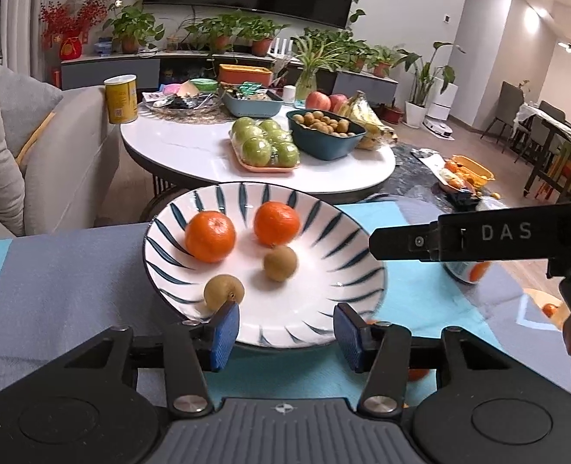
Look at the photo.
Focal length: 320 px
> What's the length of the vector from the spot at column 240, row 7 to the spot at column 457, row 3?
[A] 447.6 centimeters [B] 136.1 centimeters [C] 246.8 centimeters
C
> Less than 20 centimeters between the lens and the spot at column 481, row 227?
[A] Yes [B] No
A
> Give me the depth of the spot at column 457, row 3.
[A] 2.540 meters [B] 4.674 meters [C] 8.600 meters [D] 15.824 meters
A
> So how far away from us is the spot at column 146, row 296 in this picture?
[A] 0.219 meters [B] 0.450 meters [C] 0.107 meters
A
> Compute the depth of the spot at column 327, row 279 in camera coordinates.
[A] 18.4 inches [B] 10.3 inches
B
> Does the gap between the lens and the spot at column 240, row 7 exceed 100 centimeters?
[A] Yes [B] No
A
